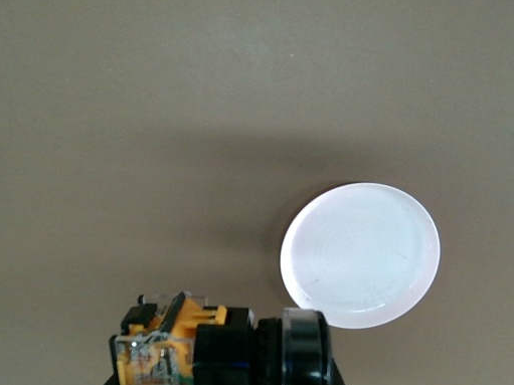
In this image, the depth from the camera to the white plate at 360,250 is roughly 46.0cm.
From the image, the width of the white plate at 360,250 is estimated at 18.4cm.
